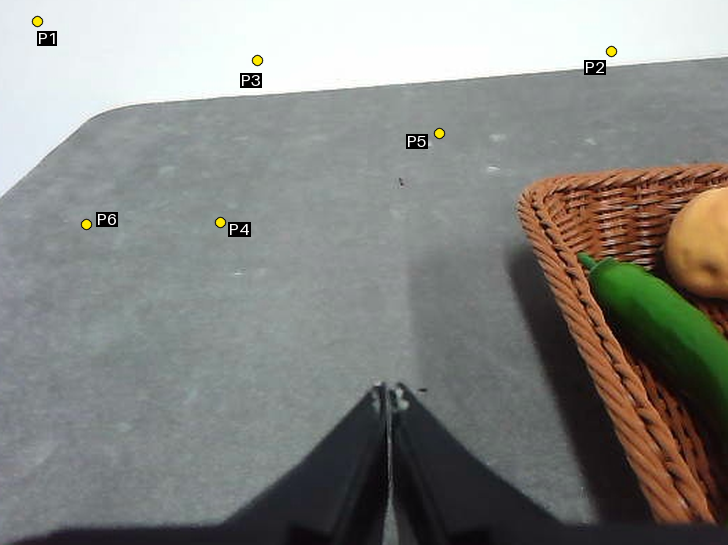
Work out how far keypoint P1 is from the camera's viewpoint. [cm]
Roughly 70.2 centimeters

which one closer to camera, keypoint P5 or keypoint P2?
Keypoint P5

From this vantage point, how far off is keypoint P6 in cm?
Roughly 48.9 centimeters

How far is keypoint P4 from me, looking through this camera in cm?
Roughly 47.2 centimeters

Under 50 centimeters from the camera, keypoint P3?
No

